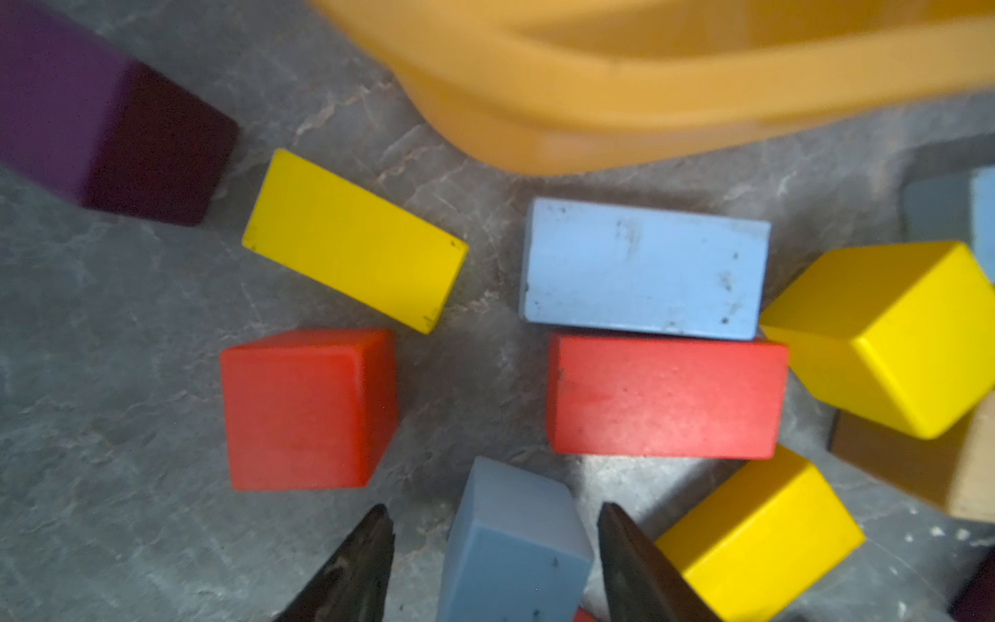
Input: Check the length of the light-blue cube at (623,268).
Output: About 6.1 centimetres.
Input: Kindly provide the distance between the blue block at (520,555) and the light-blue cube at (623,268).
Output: About 6.6 centimetres.
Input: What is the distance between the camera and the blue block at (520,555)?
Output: About 7.6 centimetres.
